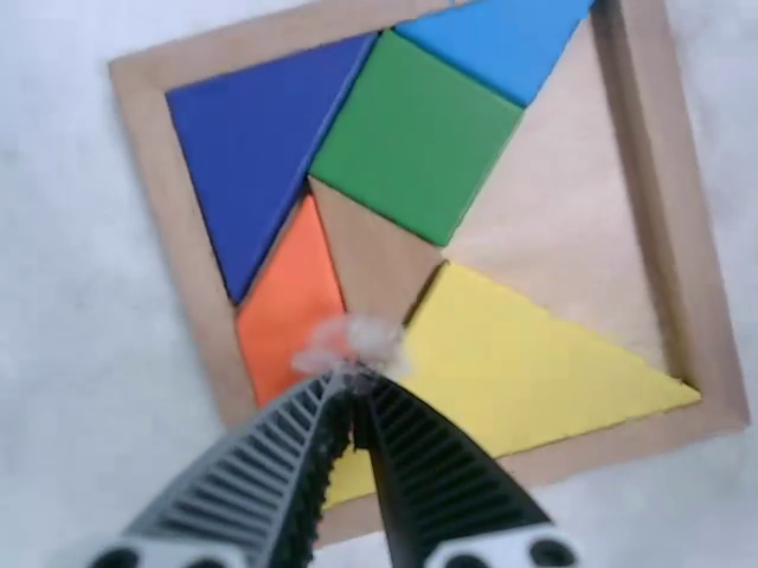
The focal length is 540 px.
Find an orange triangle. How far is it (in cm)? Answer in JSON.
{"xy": [290, 302], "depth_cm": 11.9}
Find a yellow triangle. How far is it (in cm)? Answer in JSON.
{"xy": [521, 368], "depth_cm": 12.0}
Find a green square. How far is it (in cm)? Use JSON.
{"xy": [415, 135], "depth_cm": 11.3}
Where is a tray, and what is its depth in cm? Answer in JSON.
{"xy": [669, 201], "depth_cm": 11.6}
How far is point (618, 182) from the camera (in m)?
0.119
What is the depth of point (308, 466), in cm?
9.9
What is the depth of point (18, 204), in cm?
12.4
